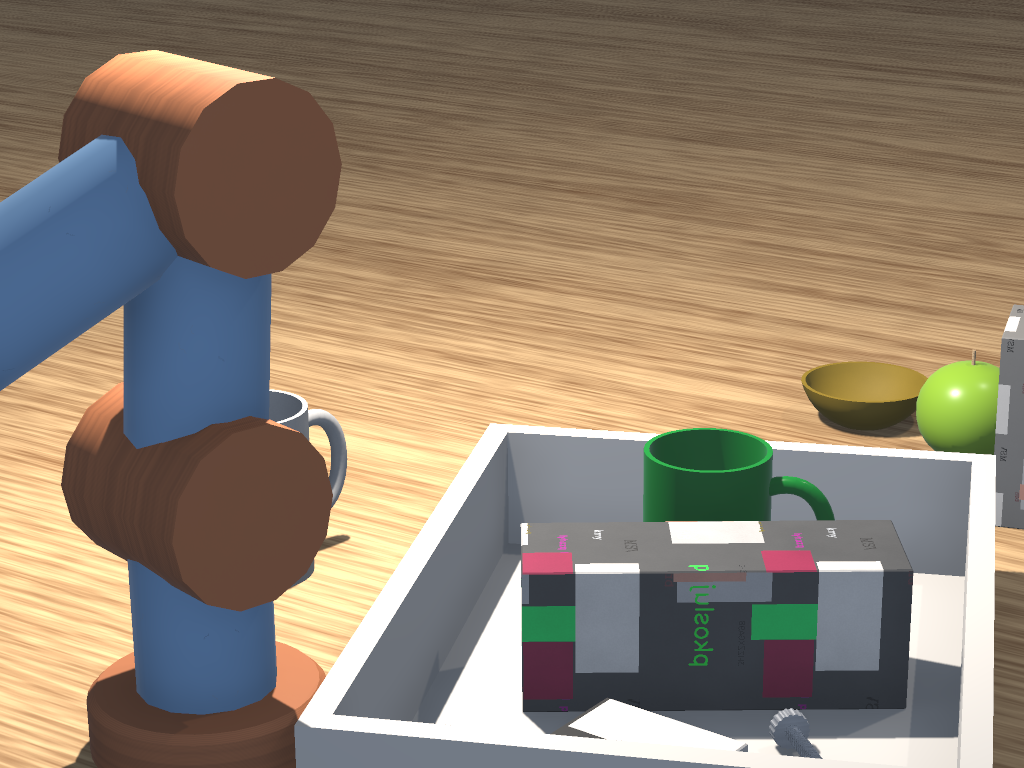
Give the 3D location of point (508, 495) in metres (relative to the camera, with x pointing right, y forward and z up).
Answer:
(-0.002, 1.339, -0.068)

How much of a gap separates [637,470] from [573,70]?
157.9cm

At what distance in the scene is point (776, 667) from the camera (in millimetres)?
1128

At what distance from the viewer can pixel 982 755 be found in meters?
0.939

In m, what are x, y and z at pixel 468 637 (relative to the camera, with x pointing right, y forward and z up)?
(-0.024, 1.222, -0.140)

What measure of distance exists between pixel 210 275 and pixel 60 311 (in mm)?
72

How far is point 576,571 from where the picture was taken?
1.113 m

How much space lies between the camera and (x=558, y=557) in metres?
1.130

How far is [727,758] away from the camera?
3.080ft

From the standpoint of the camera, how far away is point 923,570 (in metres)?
1.299

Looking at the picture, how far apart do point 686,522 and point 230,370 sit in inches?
11.04

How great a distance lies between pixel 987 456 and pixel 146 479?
1.684 feet

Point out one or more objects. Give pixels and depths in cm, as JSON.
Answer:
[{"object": "bowl", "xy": [863, 393], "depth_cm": 158.7}]

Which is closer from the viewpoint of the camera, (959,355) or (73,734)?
(73,734)

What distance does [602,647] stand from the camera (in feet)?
3.689

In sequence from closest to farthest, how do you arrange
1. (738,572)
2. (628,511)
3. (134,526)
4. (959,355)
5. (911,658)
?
(134,526), (738,572), (911,658), (628,511), (959,355)

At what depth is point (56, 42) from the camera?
3061 mm

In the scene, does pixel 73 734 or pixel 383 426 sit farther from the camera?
pixel 383 426
